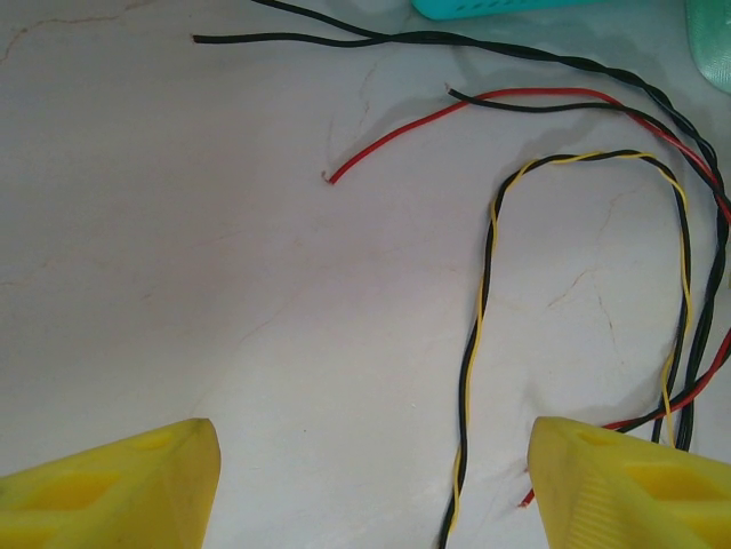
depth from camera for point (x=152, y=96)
20.8 cm
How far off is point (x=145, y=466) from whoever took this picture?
7.2 cm
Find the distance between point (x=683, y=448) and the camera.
26.3 cm
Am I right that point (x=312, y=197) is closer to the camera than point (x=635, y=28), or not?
yes
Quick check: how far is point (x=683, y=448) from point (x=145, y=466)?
30.3 cm
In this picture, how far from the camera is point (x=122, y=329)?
19.2 cm
